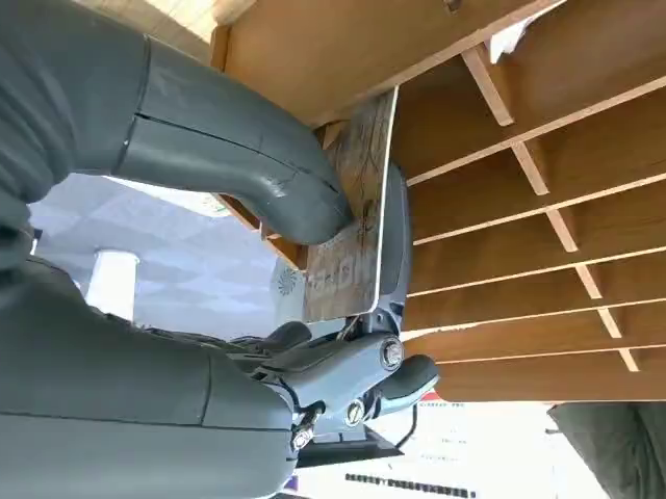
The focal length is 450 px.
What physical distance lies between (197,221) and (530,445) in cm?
387.2

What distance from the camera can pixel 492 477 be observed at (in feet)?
13.585

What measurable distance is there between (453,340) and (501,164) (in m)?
0.118

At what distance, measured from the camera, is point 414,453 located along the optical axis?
461.5 centimetres

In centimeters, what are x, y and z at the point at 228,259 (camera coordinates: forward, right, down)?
(279.7, -64.4, 6.2)

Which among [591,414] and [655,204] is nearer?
[655,204]

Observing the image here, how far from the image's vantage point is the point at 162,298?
12.120 ft

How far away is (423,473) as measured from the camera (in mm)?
4521

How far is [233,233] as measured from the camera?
2.396m

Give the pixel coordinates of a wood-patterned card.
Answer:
(356, 222)

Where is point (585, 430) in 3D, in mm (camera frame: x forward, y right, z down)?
(668, 383, 276)

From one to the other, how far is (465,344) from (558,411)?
59.8 centimetres

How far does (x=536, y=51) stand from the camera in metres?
0.110

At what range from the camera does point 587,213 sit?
0.138 m

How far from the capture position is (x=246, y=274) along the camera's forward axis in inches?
121.80

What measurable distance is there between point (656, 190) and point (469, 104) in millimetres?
60

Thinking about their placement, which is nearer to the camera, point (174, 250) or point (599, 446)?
point (599, 446)

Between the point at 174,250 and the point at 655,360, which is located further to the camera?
the point at 174,250
